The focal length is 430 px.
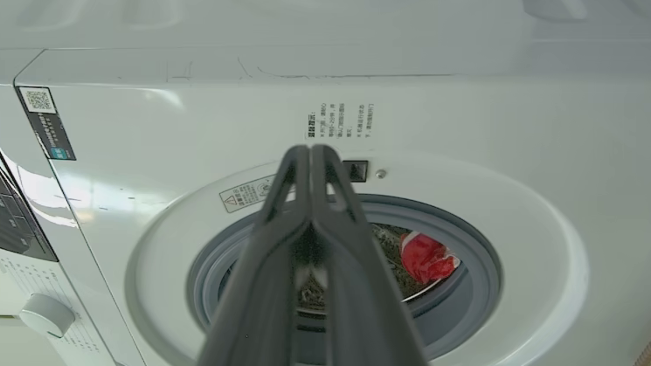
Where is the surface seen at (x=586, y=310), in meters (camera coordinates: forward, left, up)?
(0.487, -0.281, -0.136)

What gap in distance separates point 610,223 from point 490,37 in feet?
0.66

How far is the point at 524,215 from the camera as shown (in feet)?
1.35

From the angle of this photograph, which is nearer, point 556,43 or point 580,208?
point 556,43

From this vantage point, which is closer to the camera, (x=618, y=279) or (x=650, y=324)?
(x=618, y=279)

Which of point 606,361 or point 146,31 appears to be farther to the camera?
point 606,361

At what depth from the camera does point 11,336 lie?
135.1 centimetres

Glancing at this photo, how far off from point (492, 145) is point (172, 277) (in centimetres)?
33.8

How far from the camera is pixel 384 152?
1.147 feet

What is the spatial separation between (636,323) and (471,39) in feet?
1.34

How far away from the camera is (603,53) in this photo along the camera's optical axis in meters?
0.32

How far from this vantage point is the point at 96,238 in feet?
1.27

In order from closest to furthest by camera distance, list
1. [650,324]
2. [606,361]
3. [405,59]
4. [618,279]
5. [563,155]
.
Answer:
[405,59], [563,155], [618,279], [650,324], [606,361]

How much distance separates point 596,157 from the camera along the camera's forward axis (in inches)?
13.41

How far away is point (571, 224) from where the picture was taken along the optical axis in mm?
393

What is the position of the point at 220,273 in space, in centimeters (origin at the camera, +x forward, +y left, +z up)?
(45.0, 10.9, -9.2)

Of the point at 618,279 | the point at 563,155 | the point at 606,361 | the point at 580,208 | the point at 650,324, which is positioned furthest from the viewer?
the point at 606,361

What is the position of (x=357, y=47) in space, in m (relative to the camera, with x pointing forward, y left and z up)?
(0.319, -0.024, 0.103)

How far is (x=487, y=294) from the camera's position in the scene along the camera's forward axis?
1.621ft

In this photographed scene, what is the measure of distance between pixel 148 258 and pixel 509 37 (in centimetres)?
38.7

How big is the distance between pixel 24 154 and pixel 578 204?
45.4 centimetres

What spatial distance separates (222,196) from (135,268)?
0.14 m

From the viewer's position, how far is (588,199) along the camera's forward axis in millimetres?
372
